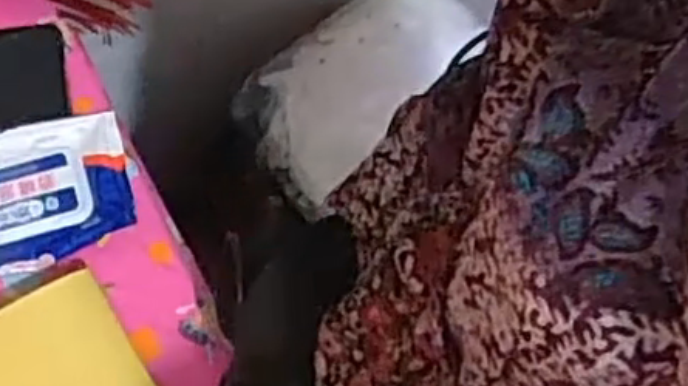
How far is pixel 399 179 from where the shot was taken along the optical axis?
1.599ft

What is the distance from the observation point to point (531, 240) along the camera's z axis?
0.32 meters

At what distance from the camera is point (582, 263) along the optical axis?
303 millimetres

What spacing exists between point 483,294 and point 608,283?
63 mm

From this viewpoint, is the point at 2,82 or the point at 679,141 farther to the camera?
the point at 2,82

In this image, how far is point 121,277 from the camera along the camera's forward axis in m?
0.70

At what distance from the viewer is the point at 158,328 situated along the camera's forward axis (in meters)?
0.69

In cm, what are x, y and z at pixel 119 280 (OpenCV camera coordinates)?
(-15.6, 6.1, 69.7)

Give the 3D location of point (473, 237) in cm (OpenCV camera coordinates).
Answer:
(4.2, 1.5, 35.3)

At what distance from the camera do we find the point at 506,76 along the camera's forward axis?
346 millimetres

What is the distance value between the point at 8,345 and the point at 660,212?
460mm

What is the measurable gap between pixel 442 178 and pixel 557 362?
114 millimetres

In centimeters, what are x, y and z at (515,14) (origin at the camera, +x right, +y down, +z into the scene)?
(5.2, -5.5, 32.7)

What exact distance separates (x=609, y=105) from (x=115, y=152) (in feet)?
1.61

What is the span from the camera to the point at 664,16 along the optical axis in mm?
280

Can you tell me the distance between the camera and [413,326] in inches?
17.59

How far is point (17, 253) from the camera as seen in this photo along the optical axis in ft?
2.24

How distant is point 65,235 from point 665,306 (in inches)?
19.31

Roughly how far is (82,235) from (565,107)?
46.1cm
